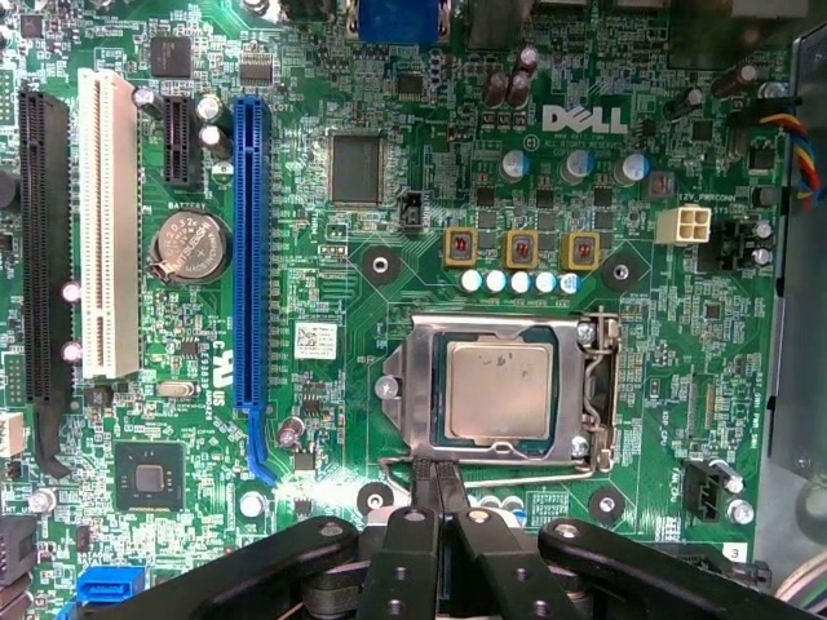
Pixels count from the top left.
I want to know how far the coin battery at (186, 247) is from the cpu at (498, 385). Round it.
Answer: I'd say 0.10m.
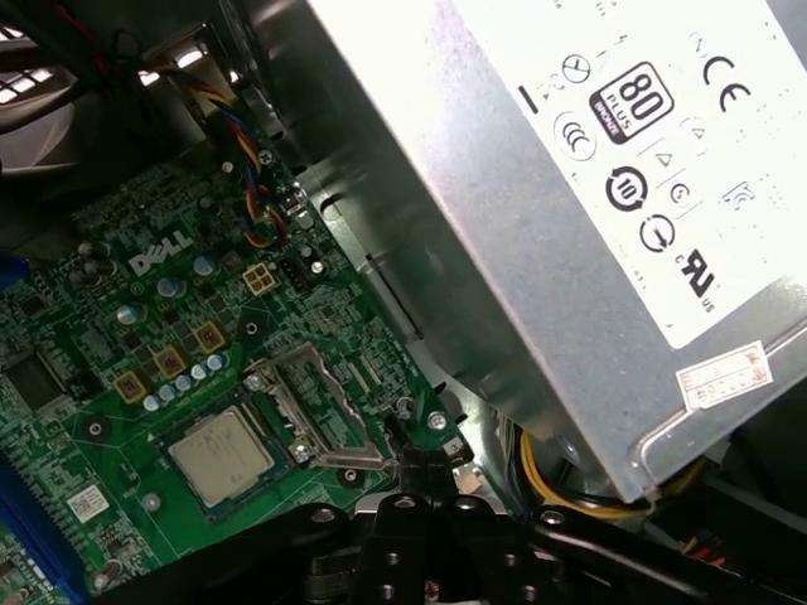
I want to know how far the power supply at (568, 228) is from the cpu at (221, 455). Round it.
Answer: I'd say 0.18m.
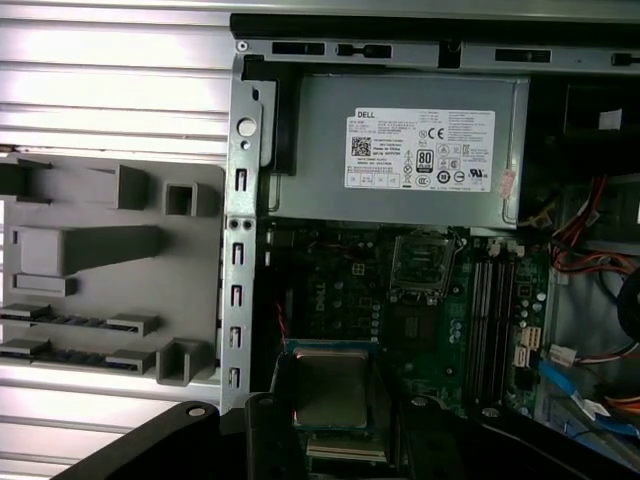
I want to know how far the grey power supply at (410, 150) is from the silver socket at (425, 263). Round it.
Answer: I'd say 0.17m.
